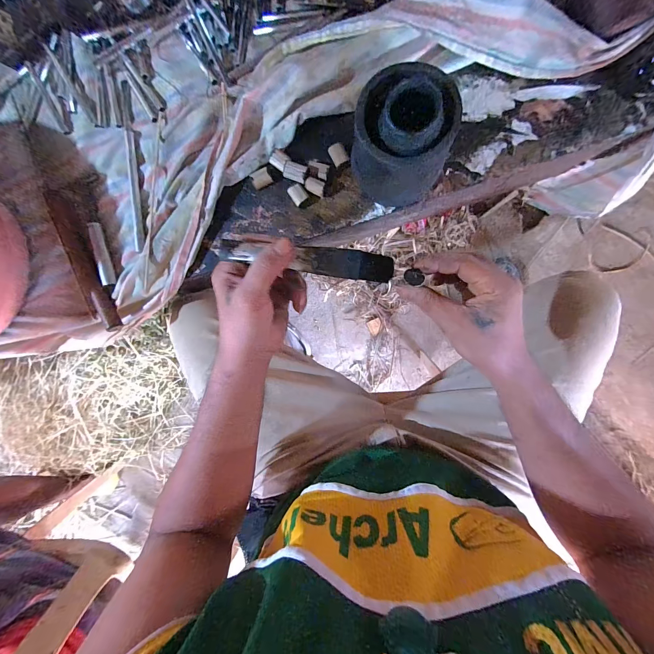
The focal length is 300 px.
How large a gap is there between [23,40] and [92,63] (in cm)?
8.9

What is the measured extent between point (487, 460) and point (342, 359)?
0.567m

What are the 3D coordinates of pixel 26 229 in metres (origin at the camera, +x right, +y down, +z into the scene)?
(-0.431, -0.141, 0.436)

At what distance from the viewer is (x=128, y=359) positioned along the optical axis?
34.39 inches

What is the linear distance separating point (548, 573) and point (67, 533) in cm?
135.5

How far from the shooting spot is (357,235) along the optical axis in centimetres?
47.2

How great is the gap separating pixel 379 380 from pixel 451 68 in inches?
29.07

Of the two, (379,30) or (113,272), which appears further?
(113,272)

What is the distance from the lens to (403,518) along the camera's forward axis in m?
0.262

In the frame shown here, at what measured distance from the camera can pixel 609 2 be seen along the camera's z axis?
0.323 meters

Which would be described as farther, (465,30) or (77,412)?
(77,412)

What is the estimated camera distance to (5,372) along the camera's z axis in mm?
755

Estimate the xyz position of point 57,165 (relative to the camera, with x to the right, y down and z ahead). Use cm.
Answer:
(-38.6, -23.1, 43.4)

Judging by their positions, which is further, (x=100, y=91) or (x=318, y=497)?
(x=100, y=91)

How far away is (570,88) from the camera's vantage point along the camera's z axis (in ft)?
1.198

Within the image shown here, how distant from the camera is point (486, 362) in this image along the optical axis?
0.280 m

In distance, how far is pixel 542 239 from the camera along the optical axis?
0.817 m

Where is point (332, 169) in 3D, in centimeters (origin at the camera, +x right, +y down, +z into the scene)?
(0.7, -20.7, 39.8)

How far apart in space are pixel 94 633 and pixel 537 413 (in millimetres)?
383

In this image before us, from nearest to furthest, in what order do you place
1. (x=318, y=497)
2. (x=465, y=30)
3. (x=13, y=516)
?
(x=318, y=497), (x=465, y=30), (x=13, y=516)

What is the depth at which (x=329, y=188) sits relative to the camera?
1.335ft

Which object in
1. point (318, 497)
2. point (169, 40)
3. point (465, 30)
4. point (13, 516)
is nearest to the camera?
point (318, 497)

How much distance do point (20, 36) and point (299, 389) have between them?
614 mm
